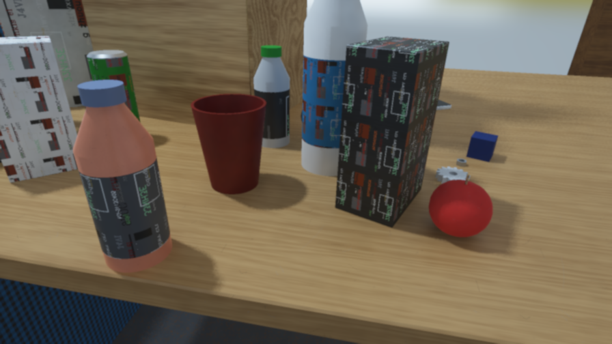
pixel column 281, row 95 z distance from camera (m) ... 0.53
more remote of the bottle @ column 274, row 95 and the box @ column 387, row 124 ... bottle
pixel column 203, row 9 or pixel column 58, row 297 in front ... pixel column 203, row 9
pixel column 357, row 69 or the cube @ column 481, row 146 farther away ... cube @ column 481, row 146
